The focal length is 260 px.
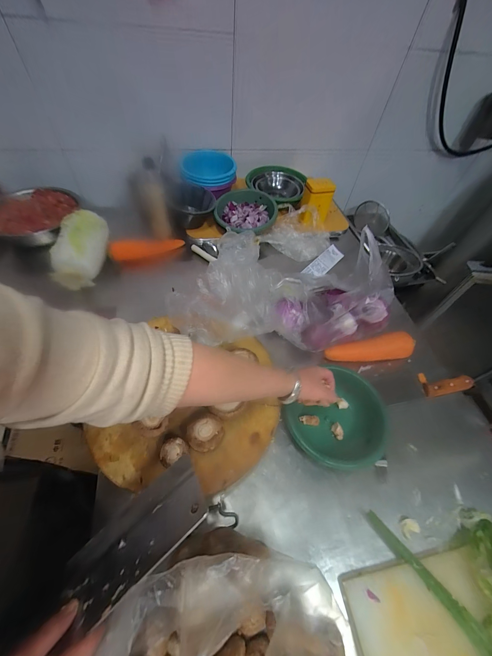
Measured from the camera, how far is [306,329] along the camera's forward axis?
1.965 ft

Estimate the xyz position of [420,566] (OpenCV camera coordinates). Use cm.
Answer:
(27.5, 37.4, 40.4)

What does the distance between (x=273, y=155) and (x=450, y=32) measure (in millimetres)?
626

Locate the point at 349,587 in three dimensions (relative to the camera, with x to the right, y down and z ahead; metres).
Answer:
(0.158, 0.397, 0.394)

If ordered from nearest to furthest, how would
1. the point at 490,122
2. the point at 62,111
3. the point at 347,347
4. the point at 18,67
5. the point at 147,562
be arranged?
the point at 147,562
the point at 347,347
the point at 18,67
the point at 62,111
the point at 490,122

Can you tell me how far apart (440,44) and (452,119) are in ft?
1.992

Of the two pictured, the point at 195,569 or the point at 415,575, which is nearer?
the point at 195,569

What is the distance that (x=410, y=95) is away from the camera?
0.958 metres

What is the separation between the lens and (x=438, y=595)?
0.387m

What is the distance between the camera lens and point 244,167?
3.501ft

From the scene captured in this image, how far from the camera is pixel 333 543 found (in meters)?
0.429

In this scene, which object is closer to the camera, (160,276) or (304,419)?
(304,419)

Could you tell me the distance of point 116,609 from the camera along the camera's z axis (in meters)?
0.253

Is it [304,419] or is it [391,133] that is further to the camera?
[391,133]

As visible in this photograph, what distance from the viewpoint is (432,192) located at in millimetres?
1340

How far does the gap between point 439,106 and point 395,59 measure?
12.73 inches

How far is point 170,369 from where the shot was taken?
0.284m

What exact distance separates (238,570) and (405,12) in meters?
1.334

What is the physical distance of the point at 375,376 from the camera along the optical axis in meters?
0.626

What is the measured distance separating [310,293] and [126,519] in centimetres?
57.0

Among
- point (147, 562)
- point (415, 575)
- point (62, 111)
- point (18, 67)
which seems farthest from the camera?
point (62, 111)

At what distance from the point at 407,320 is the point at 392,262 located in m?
0.343

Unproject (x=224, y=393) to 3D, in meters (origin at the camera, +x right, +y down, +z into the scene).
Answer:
(-0.028, 0.086, 0.340)
